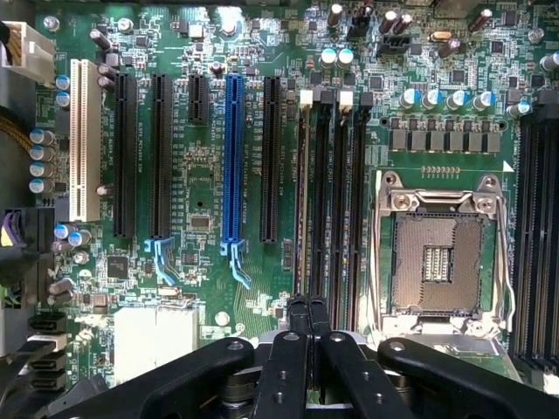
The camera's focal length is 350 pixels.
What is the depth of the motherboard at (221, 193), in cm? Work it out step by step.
Actual span ≈ 27.3 cm
Opposite edges: (36, 194), (518, 192)
Span in pixels = √((518 − 36)² + (194 − 192)²) = 482 px
Depth = focal length × actual span ÷ span in pixels = 350 × 27.3 ÷ 482 = 19.8 cm
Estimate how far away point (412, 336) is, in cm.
18.9
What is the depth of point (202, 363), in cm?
9.1
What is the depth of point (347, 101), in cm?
17.2
